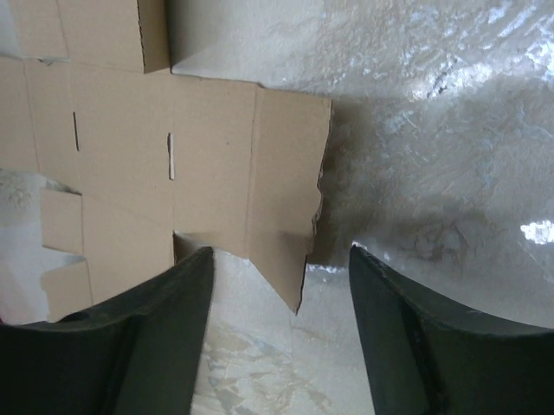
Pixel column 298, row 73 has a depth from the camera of 6 in.
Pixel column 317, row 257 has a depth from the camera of 7 in.
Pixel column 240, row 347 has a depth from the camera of 9 in.
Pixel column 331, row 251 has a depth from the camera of 7 in.
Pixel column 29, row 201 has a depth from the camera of 13 in.
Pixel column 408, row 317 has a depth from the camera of 3 in.
